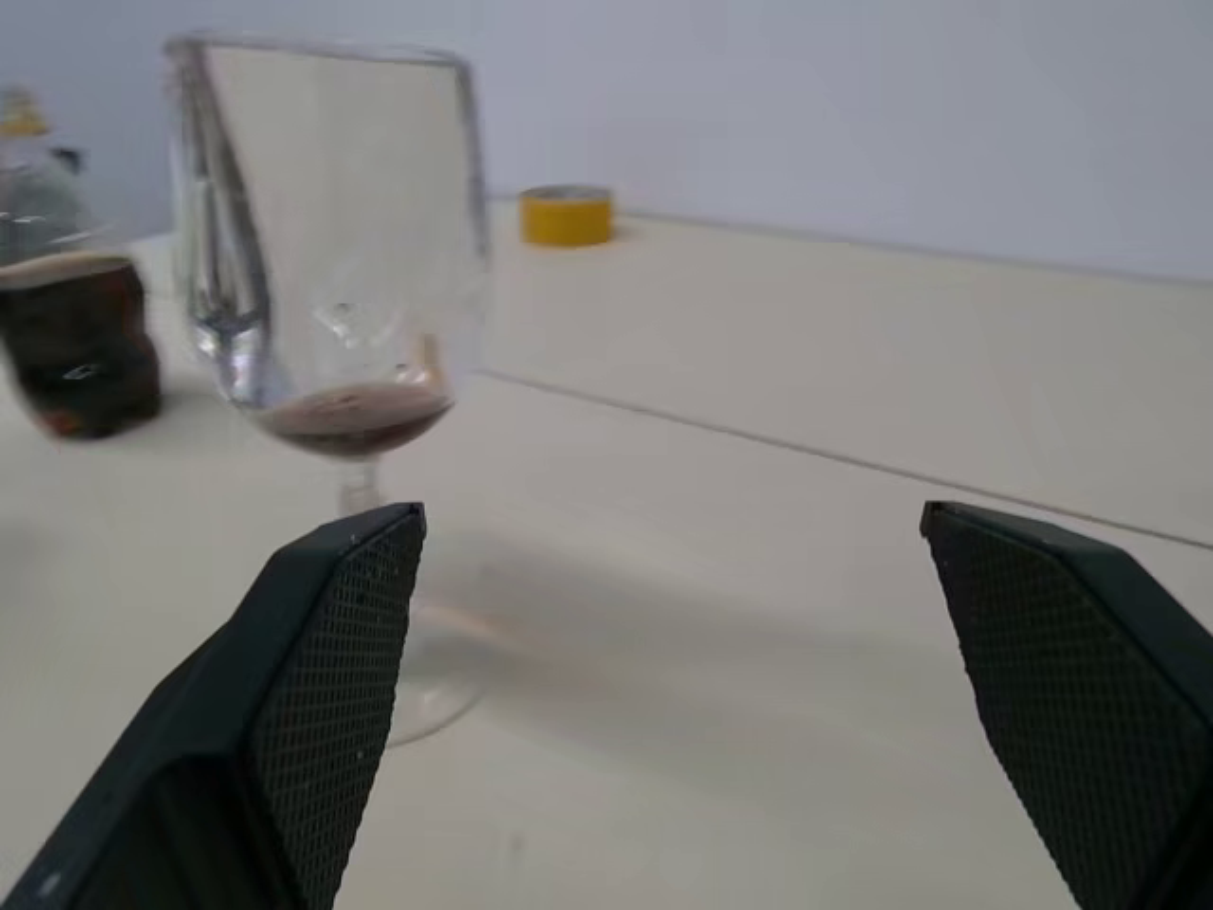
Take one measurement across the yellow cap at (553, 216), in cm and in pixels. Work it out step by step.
Physical span ≈ 7.9 cm
Edge pixels: (520, 216), (611, 216)
Span in the image = 611 − 520 = 91 px
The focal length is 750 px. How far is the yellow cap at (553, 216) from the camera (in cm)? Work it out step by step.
Distance = focal length × physical span / span in the image = 750 × 7.9 / 91 = 65.1 cm
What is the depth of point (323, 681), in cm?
6.8
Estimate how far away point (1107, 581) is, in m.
0.071
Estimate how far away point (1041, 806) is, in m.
0.077
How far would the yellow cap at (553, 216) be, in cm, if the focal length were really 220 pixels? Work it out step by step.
Distance = focal length × physical span / span in the image = 220 × 7.9 / 91 = 19.1 cm
